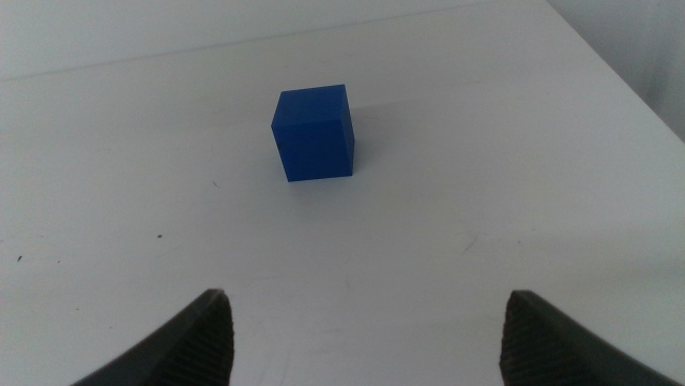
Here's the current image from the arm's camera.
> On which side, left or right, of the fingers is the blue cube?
Left
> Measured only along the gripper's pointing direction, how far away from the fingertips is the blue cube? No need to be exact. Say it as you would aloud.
Twenty-three centimetres
